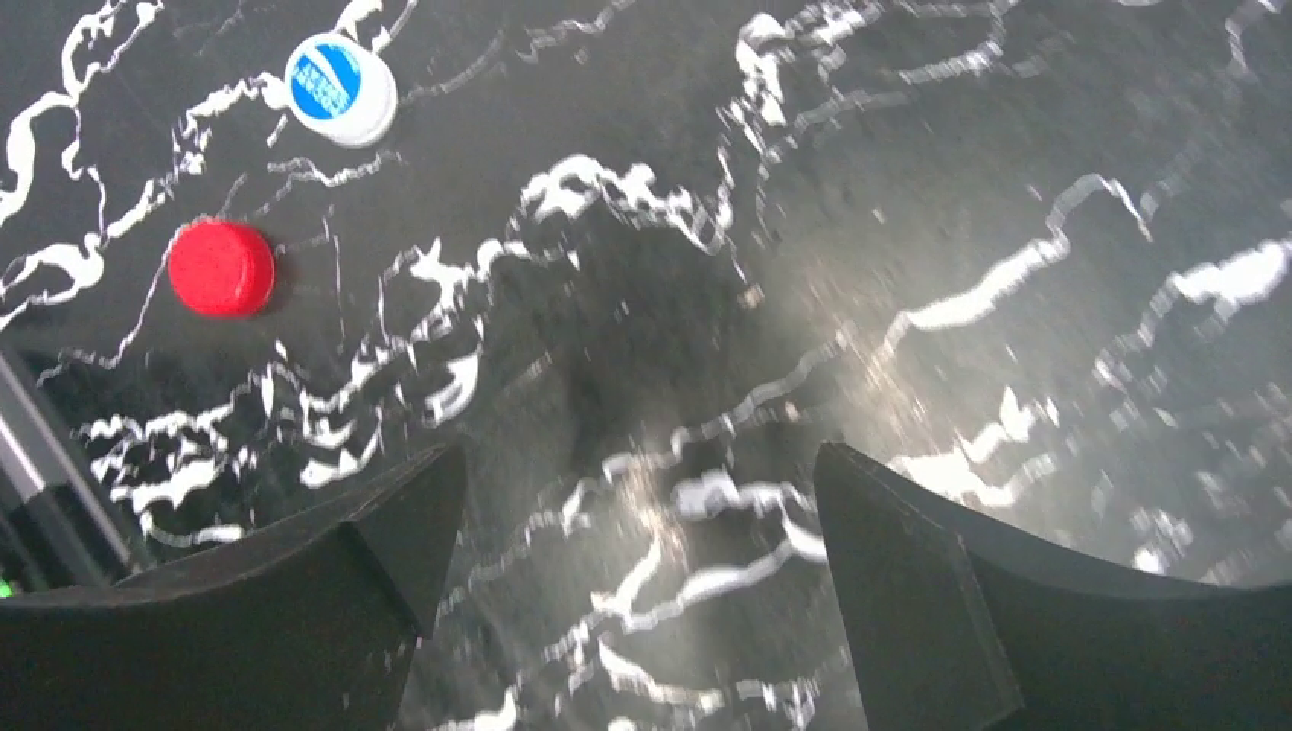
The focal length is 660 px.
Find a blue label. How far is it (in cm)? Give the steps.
Pixel: (325, 72)
Edges: (326, 43), (326, 119)
Apparent size = 119 - 43 = 76 px
Real size ≈ 2.3 cm
Distance = focal length · real size / apparent size = 660 · 2.3 / 76 = 20.0 cm
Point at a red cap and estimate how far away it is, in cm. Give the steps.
Pixel: (221, 258)
Edges: (168, 268), (273, 268)
Apparent size = 273 - 168 = 105 px
Real size ≈ 3.3 cm
Distance = focal length · real size / apparent size = 660 · 3.3 / 105 = 20.7 cm
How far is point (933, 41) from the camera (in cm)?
19.0
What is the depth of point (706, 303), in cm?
20.5
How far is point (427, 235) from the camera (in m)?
0.217
